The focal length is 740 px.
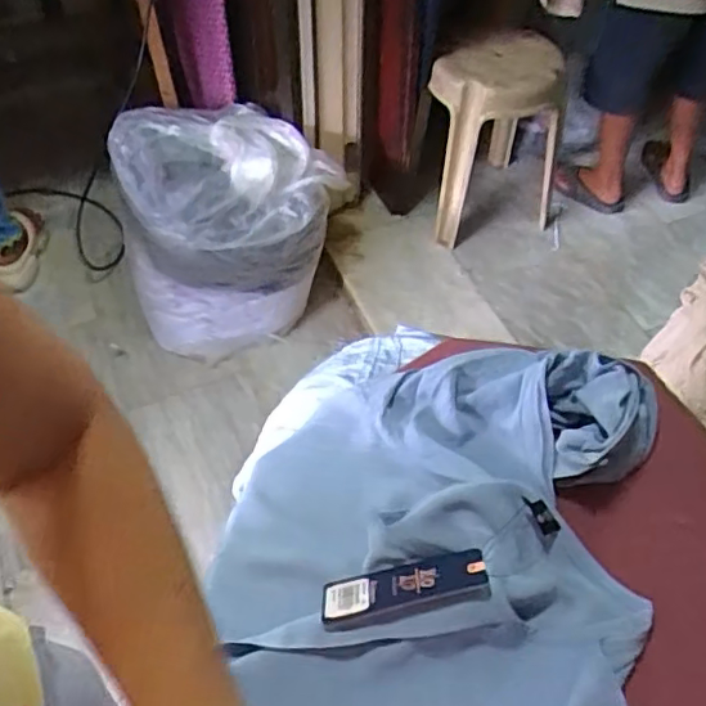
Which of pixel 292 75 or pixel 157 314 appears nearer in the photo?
pixel 157 314

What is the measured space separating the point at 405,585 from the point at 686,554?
217mm

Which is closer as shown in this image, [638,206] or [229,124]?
[229,124]

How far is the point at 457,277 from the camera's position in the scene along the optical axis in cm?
185.2

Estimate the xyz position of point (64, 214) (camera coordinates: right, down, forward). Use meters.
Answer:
(-0.803, -0.387, 2.069)

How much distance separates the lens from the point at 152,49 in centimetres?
188.4

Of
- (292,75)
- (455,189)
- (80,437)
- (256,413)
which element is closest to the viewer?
(80,437)

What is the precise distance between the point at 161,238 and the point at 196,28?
0.584m

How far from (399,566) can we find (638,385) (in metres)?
0.256

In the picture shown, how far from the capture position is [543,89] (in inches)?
63.89

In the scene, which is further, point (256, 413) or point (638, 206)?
point (638, 206)

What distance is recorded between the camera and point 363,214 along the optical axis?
197.0 cm

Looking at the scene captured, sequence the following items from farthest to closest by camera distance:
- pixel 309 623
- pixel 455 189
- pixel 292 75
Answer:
pixel 292 75, pixel 455 189, pixel 309 623

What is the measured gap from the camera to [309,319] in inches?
74.50

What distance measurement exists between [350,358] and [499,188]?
1.238m

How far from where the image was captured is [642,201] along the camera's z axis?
80.79 inches

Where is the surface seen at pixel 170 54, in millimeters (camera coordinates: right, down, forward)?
(-471, -770, 1917)

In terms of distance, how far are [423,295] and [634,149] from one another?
2.760 feet

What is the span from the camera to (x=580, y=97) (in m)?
2.013

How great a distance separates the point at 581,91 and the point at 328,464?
1708 mm

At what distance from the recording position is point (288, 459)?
0.643 meters

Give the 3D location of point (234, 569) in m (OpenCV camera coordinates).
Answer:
(-0.093, 0.171, 0.584)

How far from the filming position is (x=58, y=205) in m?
2.080
